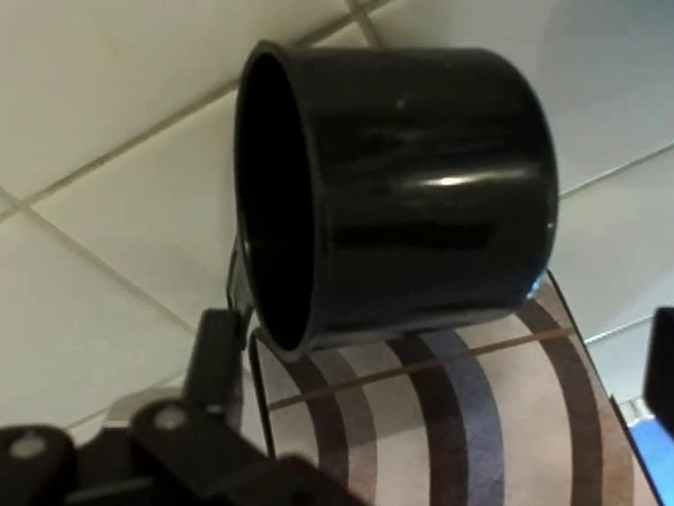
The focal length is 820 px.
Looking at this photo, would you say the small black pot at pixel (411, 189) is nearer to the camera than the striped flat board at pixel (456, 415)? yes
